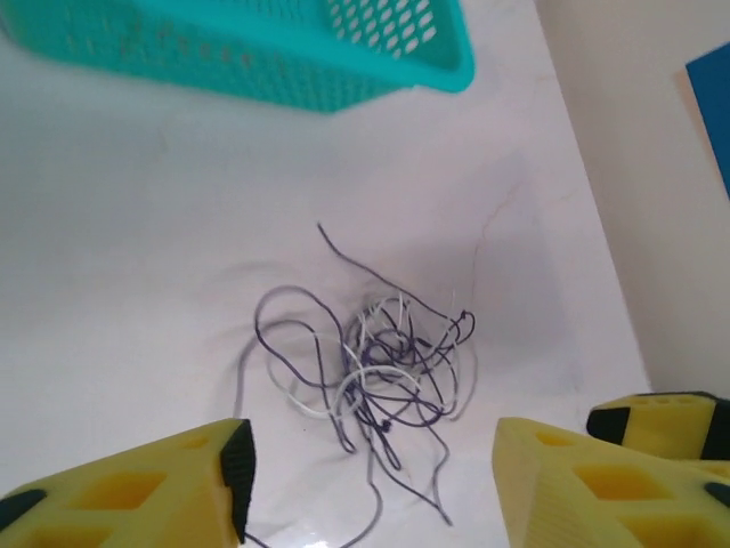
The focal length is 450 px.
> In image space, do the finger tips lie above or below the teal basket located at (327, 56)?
In the picture, the finger tips are below the teal basket located at (327, 56).
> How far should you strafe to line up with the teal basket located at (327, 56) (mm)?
20 mm left to line up with the teal basket located at (327, 56).
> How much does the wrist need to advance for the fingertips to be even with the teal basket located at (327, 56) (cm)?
Approximately 15.4 cm.
